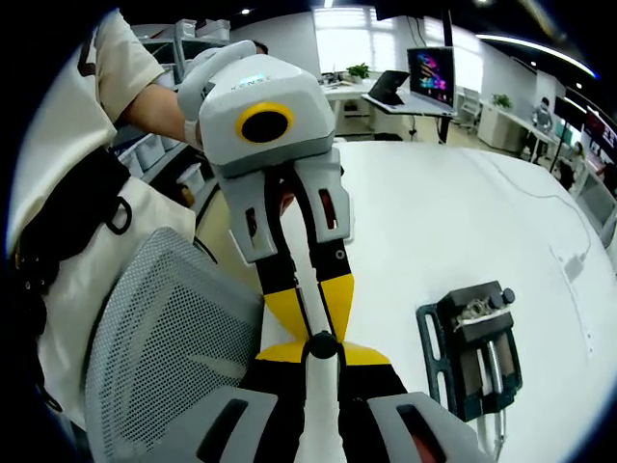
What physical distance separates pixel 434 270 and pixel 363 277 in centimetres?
10.1

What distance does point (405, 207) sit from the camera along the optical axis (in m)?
0.333

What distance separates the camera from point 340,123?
108.56 inches

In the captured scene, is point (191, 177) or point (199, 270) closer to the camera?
point (199, 270)

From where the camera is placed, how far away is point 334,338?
118 mm

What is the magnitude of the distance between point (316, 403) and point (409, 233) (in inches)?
10.36

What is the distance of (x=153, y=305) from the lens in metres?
0.145

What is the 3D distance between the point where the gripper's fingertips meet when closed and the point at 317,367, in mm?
93

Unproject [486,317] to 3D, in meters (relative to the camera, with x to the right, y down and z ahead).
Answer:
(0.174, 0.076, 0.148)

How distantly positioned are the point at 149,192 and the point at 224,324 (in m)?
0.177

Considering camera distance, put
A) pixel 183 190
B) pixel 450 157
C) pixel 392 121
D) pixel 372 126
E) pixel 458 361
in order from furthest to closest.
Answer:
1. pixel 372 126
2. pixel 392 121
3. pixel 183 190
4. pixel 450 157
5. pixel 458 361

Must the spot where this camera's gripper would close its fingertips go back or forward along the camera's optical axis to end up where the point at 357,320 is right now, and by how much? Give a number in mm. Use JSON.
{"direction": "forward", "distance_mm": 94}

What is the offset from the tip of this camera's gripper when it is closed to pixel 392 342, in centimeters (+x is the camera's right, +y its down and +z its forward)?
(7.8, 4.7, 7.0)

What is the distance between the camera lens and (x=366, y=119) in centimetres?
319.0

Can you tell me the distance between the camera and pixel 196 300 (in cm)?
18.8

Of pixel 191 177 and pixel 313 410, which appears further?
pixel 191 177

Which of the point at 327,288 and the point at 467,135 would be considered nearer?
the point at 327,288

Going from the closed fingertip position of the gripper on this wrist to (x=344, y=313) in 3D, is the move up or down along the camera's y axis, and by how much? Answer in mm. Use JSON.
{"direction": "up", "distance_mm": 20}

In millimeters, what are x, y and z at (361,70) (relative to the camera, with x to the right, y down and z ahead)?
(621, -2499, 2116)

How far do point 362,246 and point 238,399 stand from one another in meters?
0.262

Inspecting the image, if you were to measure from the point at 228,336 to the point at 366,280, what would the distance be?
7.30 inches

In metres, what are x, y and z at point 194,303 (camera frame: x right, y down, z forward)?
(-0.133, 0.063, 0.185)

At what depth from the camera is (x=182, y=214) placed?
214 mm

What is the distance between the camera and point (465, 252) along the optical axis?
258 millimetres

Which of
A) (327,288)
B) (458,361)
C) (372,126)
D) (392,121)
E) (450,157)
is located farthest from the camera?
(372,126)

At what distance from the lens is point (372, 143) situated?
535 mm

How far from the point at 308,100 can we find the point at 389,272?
22.9cm
